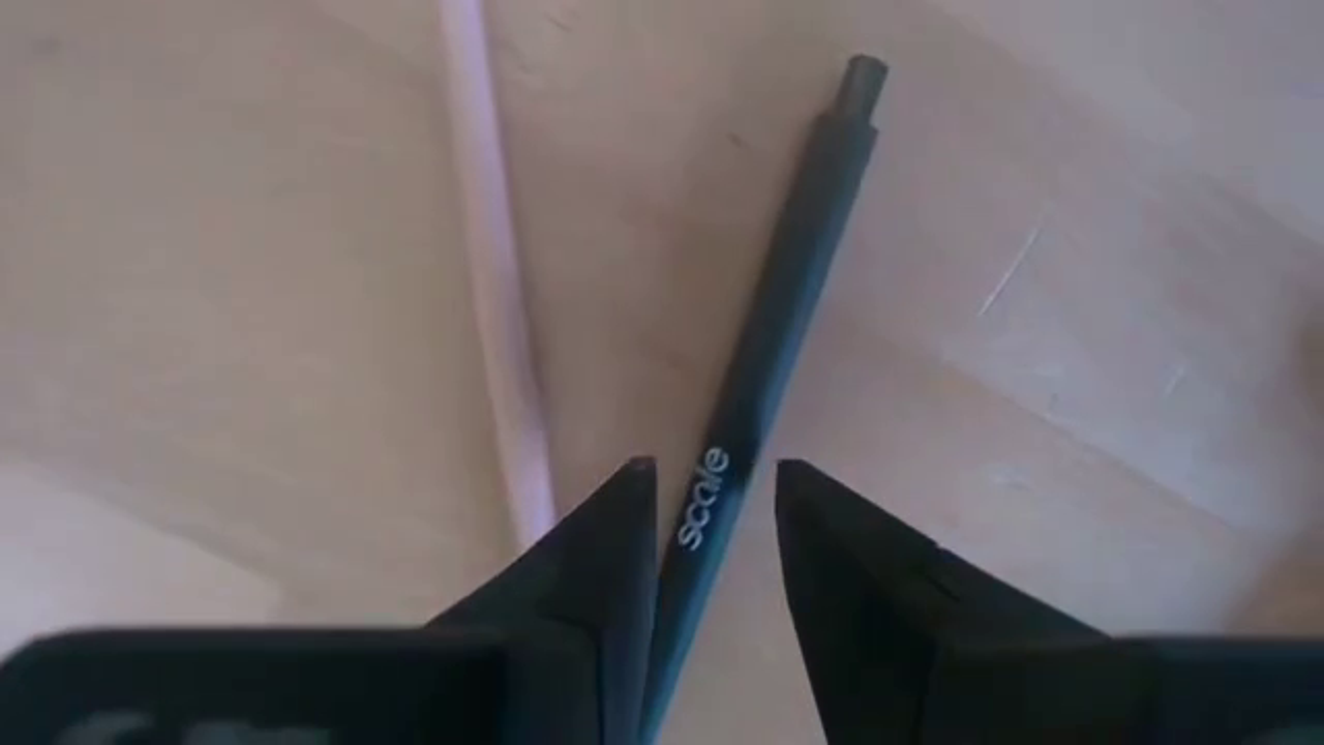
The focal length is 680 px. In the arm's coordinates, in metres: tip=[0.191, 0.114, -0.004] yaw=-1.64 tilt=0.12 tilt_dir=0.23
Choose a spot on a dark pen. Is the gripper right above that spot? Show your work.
Dark pen: at (756, 342)
Where the gripper would land: (724, 473)
Error right in the image ≈ 0.004 m
Error up in the image ≈ 0.022 m
Image right, in the arm's axes = (cos(yaw), sin(yaw)) = (cos(-1.64), sin(-1.64)) = (-0.069, -0.998)
Image up, in the arm's axes = (-sin(yaw), cos(yaw)) = (0.998, -0.069)
Move = error right * image right + error up * image up = 0.004 * (-0.069, -0.998) + 0.022 * (0.998, -0.069) = (0.022, -0.006) m
Goal = tip + move = (0.191, 0.114) + (0.022, -0.006) = (0.213, 0.108) m
Length of the move = sqrt(0.022^2 + (-0.006)^2) = 0.023 m
Lined up (within 0.02 m)? 0.023 >= 0.02, so no
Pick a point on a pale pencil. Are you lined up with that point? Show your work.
Pale pencil: at (499, 272)
Where the gripper would land: (724, 473)
Error right in the image ≈ -0.038 m
Error up in the image ≈ 0.032 m
Image right, in the arm's axes = (cos(yaw), sin(yaw)) = (cos(-1.64), sin(-1.64)) = (-0.069, -0.998)
Image up, in the arm's axes = (-sin(yaw), cos(yaw)) = (0.998, -0.069)
Move = error right * image right + error up * image up = -0.038 * (-0.069, -0.998) + 0.032 * (0.998, -0.069) = (0.035, 0.036) m
Goal = tip + move = (0.191, 0.114) + (0.035, 0.036) = (0.226, 0.150) m
Length of the move = sqrt(0.035^2 + 0.036^2) = 0.050 m
Lined up (within 0.02 m)? 0.050 >= 0.02, so no
